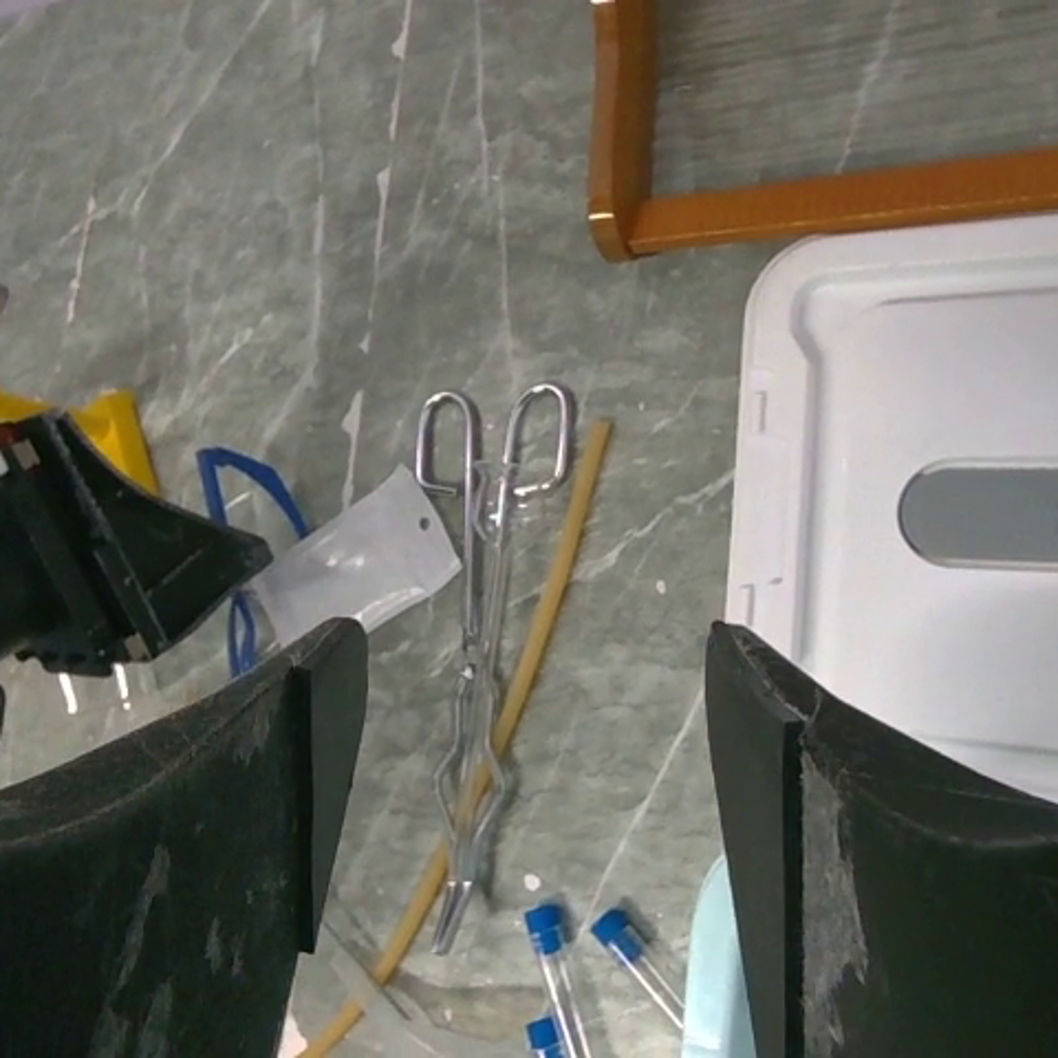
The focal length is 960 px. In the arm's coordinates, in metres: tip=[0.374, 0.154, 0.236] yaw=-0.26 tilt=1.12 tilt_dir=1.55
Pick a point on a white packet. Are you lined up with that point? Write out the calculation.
White packet: at (375, 560)
Spot straight below the gripper: (819, 682)
Error right in the image ≈ -0.199 m
Error up in the image ≈ 0.057 m
Image right, in the arm's axes = (cos(yaw), sin(yaw)) = (cos(-0.26), sin(-0.26)) = (0.966, -0.257)
Image up, in the arm's axes = (-sin(yaw), cos(yaw)) = (0.257, 0.966)
Move = error right · image right + error up · image up = -0.199 · (0.966, -0.257) + 0.057 · (0.257, 0.966) = (-0.178, 0.106) m
Target = tip + move = (0.374, 0.154) + (-0.178, 0.106) = (0.196, 0.260) m
Distance to move = √((-0.178)² + 0.106²) = 0.207 m
Lined up (within 0.02 m)? 0.207 ≥ 0.02, so no
